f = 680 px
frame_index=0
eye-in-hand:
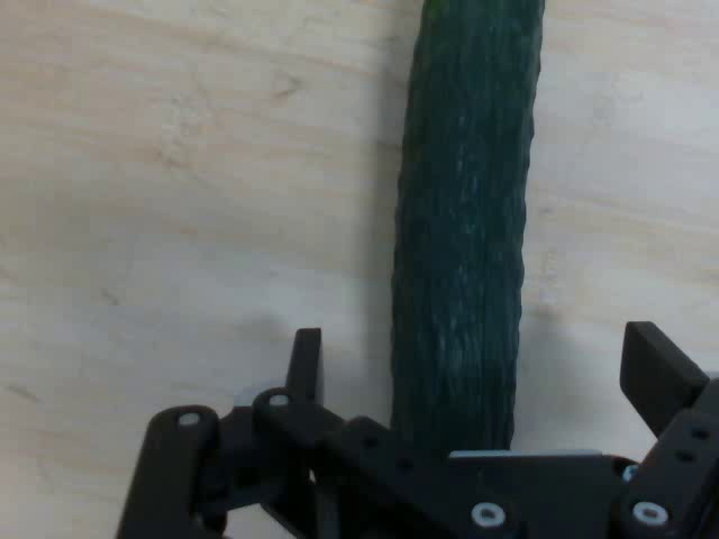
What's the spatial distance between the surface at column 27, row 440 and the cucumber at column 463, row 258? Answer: 0.140 m
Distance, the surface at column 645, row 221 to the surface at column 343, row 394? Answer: 0.116 m
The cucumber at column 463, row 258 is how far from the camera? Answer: 0.187 m
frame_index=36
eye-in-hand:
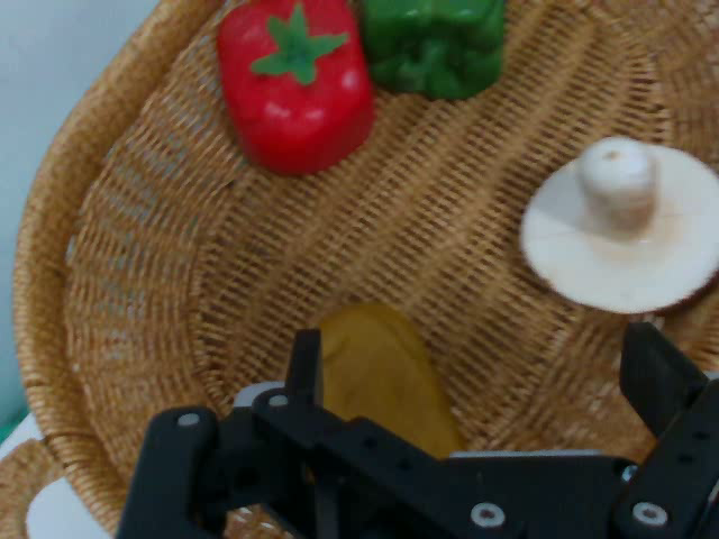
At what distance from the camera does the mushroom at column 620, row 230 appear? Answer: 0.258 m
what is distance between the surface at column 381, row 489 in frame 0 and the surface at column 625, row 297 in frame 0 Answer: 0.150 m
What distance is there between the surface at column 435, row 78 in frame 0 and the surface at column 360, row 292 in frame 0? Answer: 0.071 m
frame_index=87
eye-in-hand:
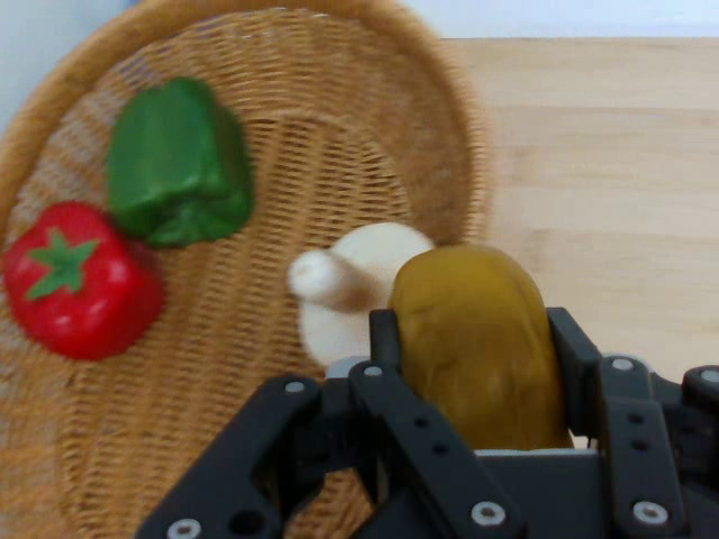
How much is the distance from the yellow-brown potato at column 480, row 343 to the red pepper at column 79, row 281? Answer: 0.233 m
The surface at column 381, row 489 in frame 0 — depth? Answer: 0.104 m
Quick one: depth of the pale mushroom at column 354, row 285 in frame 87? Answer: 0.289 m
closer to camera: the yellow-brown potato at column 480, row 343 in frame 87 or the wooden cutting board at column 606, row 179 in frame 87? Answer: the yellow-brown potato
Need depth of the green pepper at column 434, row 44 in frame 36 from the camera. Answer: 0.303 m
